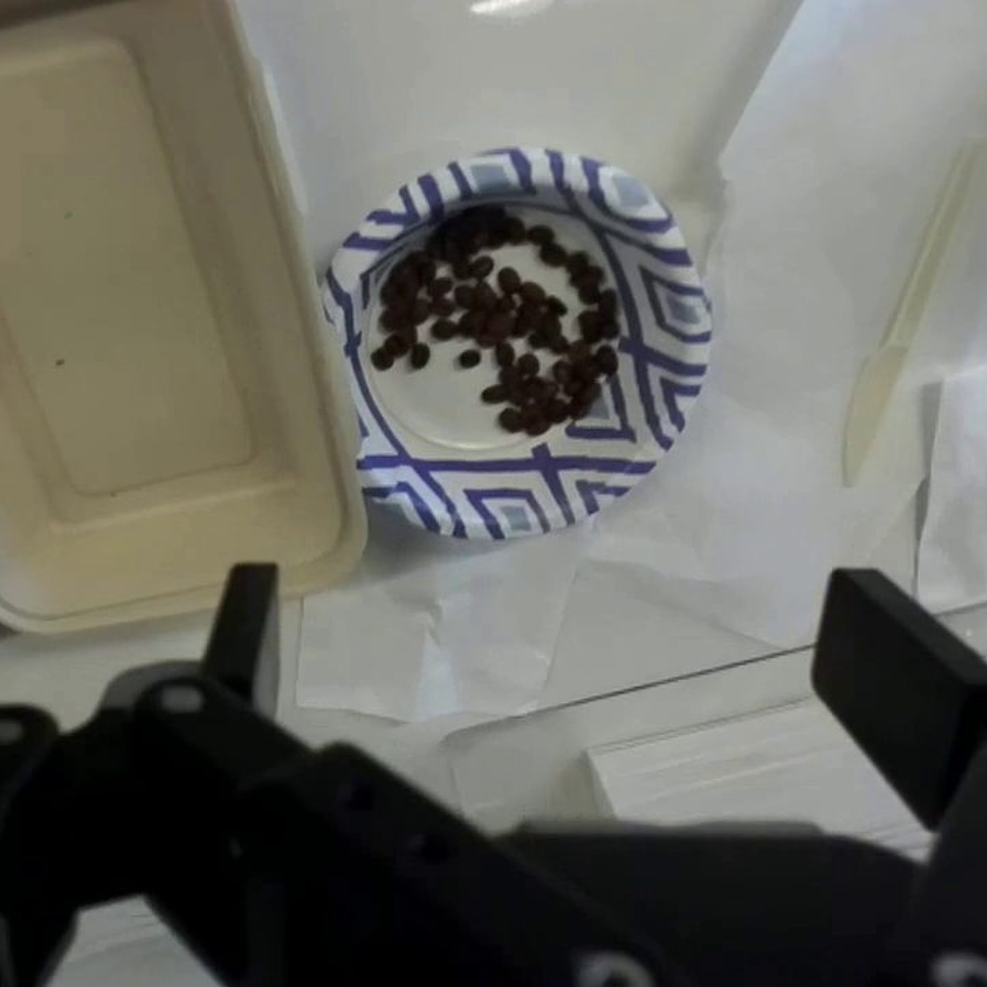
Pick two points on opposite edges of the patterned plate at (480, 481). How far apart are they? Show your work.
Physical size ≈ 14.7 cm
Edges: (486, 154), (563, 525)
Size in pixels = √((563 − 486)² + (525 − 154)²) = 379 px
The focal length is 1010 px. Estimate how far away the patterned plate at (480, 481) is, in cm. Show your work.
Depth = focal length × physical size ÷ size in pixels = 1010 × 14.7 ÷ 379 = 39.2 cm
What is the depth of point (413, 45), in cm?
34.8
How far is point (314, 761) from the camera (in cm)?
9.6
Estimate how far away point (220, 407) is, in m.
0.396
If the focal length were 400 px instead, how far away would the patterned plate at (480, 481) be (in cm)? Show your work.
Depth = focal length × physical size ÷ size in pixels = 400 × 14.7 ÷ 379 = 15.5 cm
